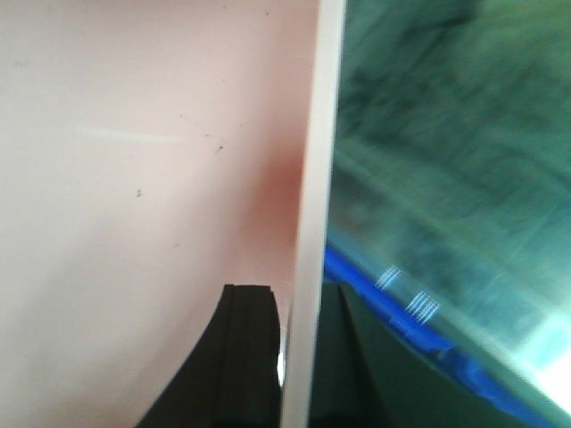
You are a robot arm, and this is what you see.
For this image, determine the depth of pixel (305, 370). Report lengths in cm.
7.9 centimeters
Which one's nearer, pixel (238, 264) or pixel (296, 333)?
pixel (296, 333)
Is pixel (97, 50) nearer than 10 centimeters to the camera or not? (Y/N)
N
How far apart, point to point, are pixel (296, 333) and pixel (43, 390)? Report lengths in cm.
15.3 centimeters
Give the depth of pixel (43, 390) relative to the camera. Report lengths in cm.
18.8 centimeters
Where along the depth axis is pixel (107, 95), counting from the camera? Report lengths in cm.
21.4 centimeters
